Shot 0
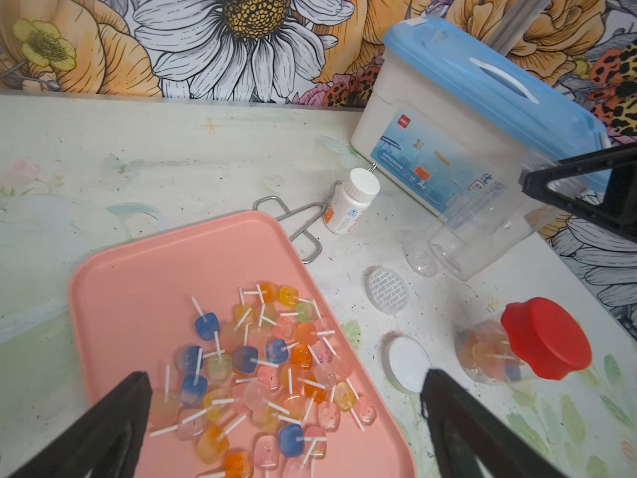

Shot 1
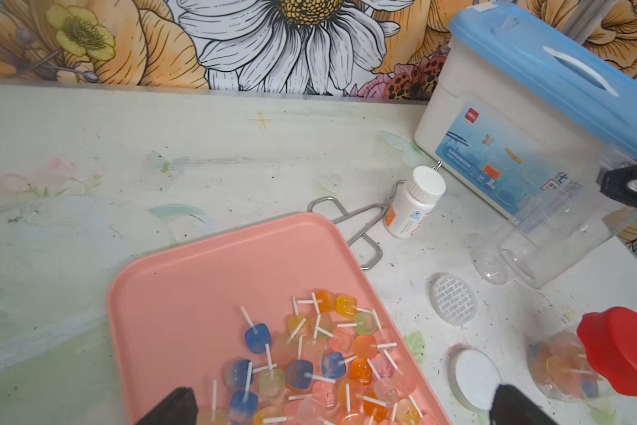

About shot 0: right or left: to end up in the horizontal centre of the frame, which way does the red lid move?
Left
